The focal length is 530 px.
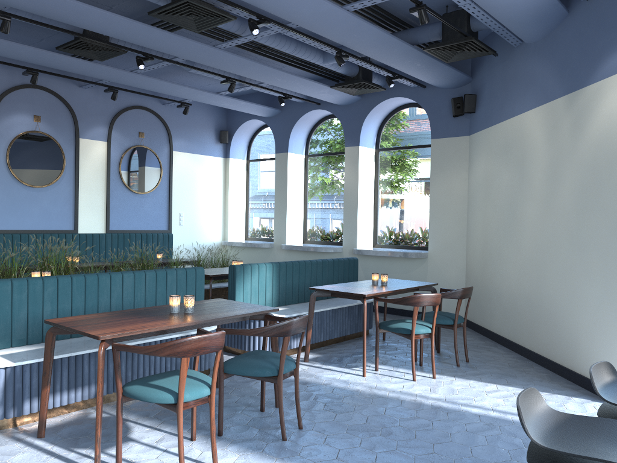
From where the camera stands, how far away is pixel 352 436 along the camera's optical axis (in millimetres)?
3534

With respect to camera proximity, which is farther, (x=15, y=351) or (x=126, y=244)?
(x=126, y=244)

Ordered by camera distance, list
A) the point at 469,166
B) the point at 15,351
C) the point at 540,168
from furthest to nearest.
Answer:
the point at 469,166
the point at 540,168
the point at 15,351

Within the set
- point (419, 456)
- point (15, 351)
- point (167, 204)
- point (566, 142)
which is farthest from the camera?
point (167, 204)

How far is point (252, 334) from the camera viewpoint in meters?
3.39

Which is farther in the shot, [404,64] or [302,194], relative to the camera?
[302,194]

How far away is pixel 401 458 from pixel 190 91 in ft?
22.1

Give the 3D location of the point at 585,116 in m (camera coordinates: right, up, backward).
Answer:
(2.49, 1.03, -4.80)

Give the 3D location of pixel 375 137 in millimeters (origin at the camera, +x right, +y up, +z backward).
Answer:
(1144, 1595, -9096)

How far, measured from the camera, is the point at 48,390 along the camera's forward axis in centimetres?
340

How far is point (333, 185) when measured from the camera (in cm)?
975

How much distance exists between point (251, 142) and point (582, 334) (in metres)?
7.83

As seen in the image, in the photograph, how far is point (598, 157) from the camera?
4606 millimetres

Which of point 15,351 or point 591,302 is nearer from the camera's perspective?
point 15,351

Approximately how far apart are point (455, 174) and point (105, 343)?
19.3ft

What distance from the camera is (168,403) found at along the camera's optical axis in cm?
289

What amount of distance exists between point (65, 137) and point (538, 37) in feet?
22.5

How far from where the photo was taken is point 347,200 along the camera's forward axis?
29.3ft

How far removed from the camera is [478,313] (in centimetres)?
709

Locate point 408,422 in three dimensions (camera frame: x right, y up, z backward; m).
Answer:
(0.71, -1.36, -3.80)

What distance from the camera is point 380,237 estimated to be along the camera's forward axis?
358 inches

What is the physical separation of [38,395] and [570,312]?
4.50 m

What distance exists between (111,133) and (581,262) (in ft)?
24.2
